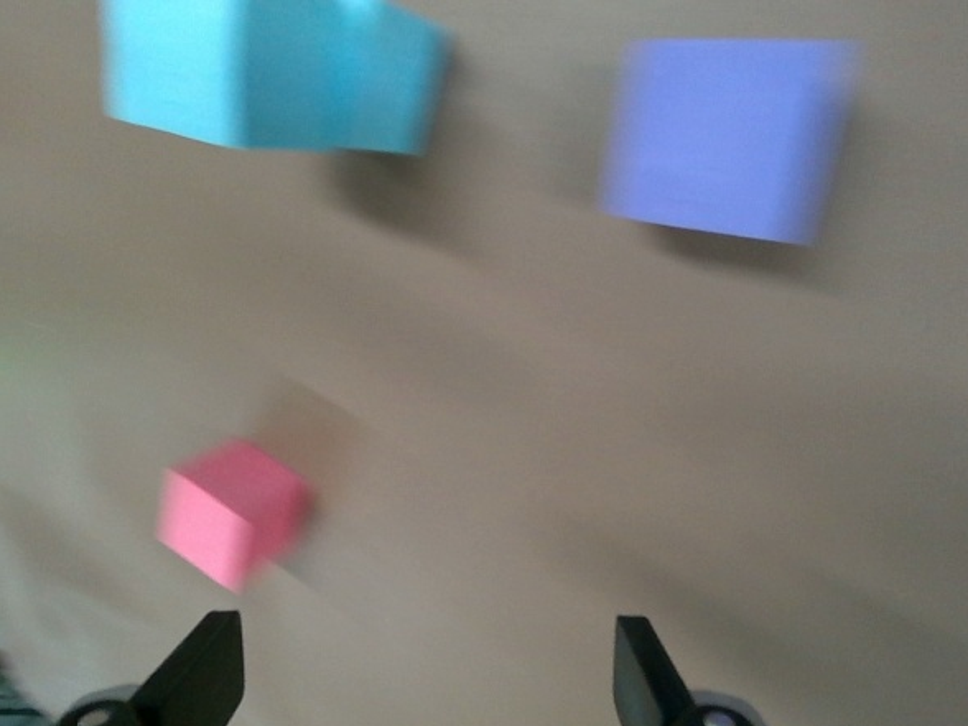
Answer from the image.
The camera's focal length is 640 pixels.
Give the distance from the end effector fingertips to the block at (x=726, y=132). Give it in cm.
Roughly 18.1 cm
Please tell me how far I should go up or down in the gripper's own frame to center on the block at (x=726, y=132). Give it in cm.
Up 14.1 cm
